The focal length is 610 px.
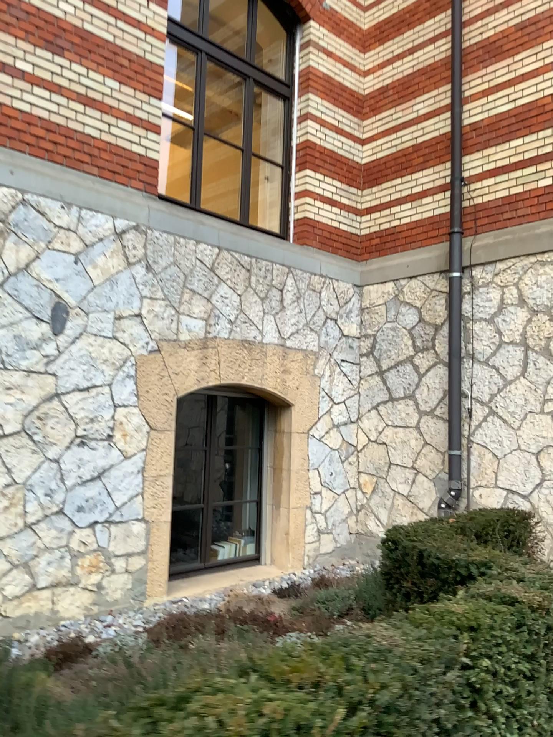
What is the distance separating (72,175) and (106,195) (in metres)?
0.28

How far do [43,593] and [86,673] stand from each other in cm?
119

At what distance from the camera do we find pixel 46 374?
4.09 m

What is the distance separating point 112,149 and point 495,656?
4190mm

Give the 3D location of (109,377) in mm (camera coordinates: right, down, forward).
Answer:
(-1200, 121, 4414)

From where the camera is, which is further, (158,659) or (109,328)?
(109,328)

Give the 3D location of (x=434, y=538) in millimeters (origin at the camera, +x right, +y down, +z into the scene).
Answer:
(808, 901, 3088)

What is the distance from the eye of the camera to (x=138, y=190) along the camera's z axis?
475 cm

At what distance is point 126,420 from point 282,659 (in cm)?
323

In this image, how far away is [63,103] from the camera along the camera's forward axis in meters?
4.38

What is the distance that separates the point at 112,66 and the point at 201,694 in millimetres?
4643

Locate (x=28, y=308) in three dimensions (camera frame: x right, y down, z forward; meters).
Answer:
(-1.64, -0.35, 4.05)

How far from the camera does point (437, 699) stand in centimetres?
165

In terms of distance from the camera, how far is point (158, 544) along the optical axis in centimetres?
461

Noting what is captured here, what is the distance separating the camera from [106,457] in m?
4.38

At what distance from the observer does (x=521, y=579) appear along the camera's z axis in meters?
2.36

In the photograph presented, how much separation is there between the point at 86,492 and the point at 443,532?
242 centimetres

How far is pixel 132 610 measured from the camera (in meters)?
4.32

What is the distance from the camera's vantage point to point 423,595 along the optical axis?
3.05m
